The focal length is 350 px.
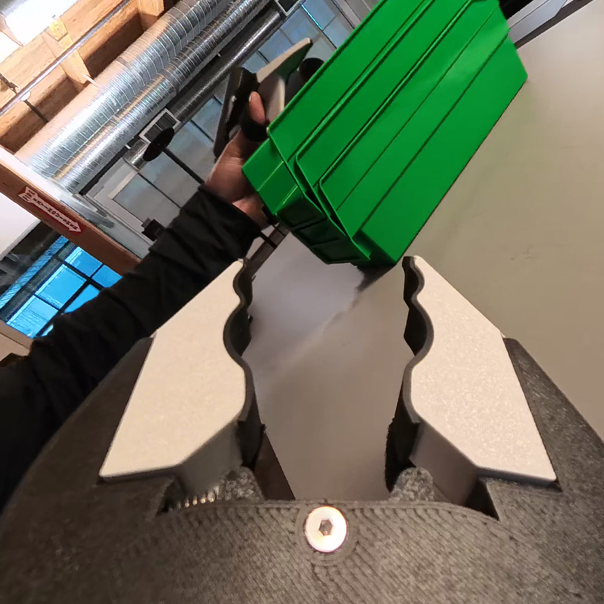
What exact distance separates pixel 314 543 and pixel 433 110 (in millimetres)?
359

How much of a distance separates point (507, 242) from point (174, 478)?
0.722 ft

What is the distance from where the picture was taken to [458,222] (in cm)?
27.0

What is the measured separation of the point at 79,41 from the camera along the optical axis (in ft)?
10.83

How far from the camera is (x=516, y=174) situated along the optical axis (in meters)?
0.25

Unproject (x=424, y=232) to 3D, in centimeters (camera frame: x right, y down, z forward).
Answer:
(11.3, -6.4, 30.4)

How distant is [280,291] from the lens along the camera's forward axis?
0.56 meters

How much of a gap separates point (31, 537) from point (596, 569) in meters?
0.08

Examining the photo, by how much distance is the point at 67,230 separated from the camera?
8.940ft

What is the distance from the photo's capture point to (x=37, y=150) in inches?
155.99

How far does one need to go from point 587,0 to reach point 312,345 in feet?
1.62

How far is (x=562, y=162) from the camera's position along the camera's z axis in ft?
0.71

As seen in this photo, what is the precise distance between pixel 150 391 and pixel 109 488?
20 millimetres

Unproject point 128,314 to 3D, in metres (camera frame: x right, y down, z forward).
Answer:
(-0.185, 0.013, 0.395)

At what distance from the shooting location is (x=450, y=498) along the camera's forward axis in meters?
0.07

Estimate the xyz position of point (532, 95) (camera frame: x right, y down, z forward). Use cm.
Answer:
(22.4, -20.0, 31.1)

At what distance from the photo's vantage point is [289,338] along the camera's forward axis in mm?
397
